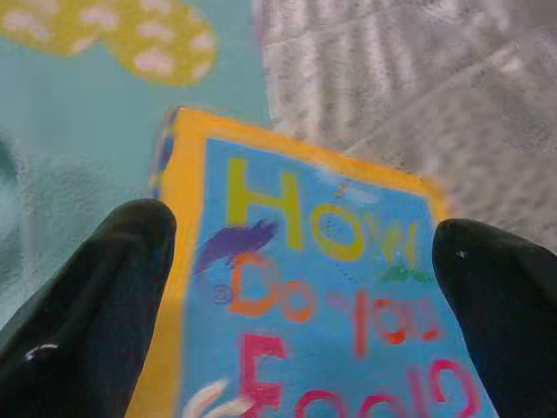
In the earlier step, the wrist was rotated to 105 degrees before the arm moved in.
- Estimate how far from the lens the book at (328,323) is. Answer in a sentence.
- The distance from the camera to the book at (328,323) is 156 mm.
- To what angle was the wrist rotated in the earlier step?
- The wrist was rotated to 105 degrees.
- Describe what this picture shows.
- A blue book with an orange-yellow border and colorful lettering lies on fabric between two black gripper fingers.
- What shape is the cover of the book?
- The cover looks rectangular.
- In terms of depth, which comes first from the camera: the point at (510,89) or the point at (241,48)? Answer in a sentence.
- Between the point at (510,89) and the point at (241,48), the one more in the foreground is the point at (241,48).
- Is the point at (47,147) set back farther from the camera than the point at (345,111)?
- no
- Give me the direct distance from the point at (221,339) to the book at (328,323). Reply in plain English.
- Straight-line distance, the point at (221,339) to the book at (328,323): 43 mm.
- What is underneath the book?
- Patterned fabric
